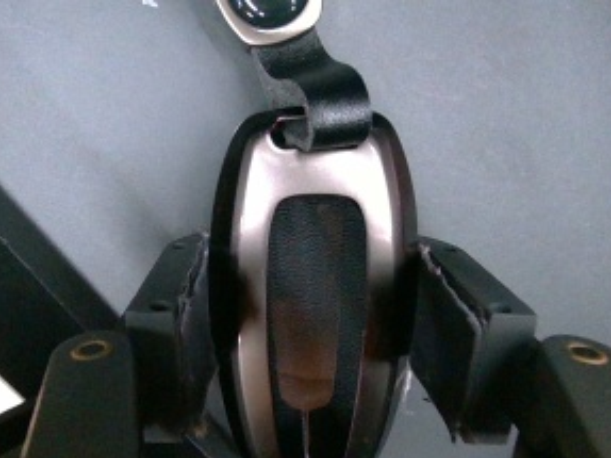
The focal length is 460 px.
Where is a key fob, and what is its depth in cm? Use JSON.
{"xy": [314, 209], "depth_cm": 7.6}
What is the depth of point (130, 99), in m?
0.097
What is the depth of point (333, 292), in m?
0.079
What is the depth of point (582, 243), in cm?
11.5
